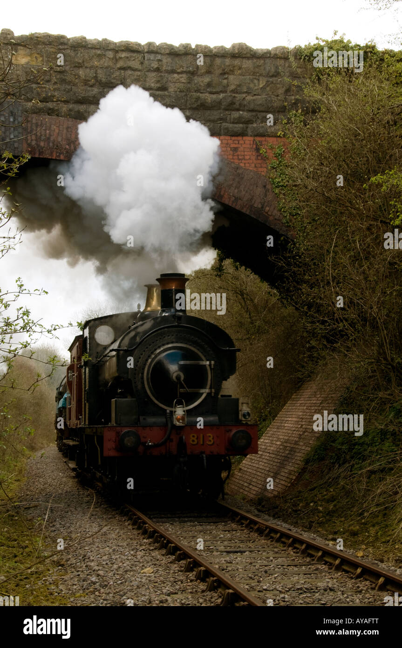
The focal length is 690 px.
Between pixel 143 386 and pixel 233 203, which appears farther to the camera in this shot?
pixel 233 203

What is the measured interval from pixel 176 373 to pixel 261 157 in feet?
18.6

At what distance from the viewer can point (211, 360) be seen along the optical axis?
9.88 meters

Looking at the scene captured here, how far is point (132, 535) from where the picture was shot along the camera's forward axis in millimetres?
8477

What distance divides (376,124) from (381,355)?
3.62 meters

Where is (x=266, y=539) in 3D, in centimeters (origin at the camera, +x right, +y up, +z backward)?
(75, -248, -797)

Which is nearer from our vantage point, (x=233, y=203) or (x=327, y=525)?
(x=327, y=525)

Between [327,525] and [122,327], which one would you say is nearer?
[327,525]

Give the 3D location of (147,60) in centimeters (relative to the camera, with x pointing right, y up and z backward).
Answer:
(-101, 502, -1317)

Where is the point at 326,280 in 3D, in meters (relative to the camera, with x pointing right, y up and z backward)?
(1.79, 0.62, -9.88)

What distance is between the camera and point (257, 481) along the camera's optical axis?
12289 mm

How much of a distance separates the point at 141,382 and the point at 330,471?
323 centimetres

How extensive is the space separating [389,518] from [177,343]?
3592mm

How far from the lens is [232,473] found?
14.4 meters

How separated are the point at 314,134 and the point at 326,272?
3.04 meters

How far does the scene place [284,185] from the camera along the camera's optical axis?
13.0 m

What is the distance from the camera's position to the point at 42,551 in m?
7.61

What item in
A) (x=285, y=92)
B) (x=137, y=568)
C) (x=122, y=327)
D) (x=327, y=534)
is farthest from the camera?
(x=285, y=92)

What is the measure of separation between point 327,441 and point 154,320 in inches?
137

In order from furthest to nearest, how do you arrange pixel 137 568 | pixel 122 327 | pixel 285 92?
pixel 285 92 → pixel 122 327 → pixel 137 568

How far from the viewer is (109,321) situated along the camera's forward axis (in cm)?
1141

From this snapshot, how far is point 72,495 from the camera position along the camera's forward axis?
1259 cm

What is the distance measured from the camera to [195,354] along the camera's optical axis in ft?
32.0
